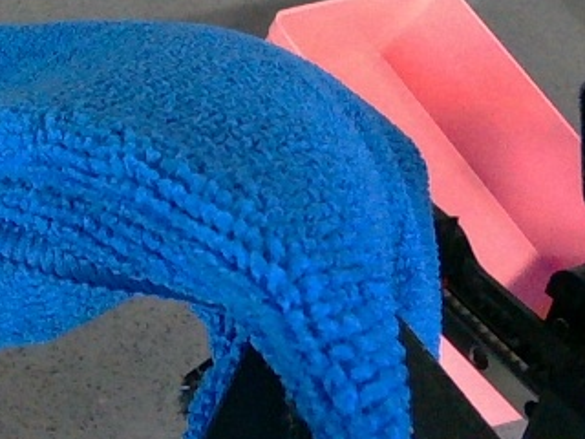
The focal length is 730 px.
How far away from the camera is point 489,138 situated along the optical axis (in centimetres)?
66.8

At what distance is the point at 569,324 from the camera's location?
20.1 centimetres

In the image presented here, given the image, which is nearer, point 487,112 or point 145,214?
point 145,214

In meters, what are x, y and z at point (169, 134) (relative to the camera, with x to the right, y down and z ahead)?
(-0.014, -0.010, 0.082)

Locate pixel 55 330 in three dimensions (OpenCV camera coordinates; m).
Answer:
(-0.054, 0.025, 0.166)

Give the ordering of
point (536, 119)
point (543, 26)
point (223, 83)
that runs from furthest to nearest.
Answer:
point (543, 26), point (536, 119), point (223, 83)

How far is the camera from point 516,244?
0.664 metres

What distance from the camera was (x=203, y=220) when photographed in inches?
3.01

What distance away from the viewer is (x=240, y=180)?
0.077 meters

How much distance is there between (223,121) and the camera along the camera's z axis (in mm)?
86

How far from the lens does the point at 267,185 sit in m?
0.077

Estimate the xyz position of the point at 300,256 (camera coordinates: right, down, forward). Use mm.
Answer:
(1, 4, 72)

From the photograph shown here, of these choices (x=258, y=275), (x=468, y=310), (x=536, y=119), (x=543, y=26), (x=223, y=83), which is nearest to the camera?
(x=258, y=275)

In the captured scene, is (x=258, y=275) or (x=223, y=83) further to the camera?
(x=223, y=83)

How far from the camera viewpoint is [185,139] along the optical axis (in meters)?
0.082

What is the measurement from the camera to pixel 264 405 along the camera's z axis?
2.88 inches

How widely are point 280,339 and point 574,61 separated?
100.3 cm

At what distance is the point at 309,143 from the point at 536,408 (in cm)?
11.8

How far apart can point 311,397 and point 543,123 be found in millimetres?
610

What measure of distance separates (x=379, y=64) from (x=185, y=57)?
622 millimetres

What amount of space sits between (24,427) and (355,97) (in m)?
0.332

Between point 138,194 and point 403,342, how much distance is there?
33mm

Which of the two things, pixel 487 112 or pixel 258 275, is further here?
pixel 487 112
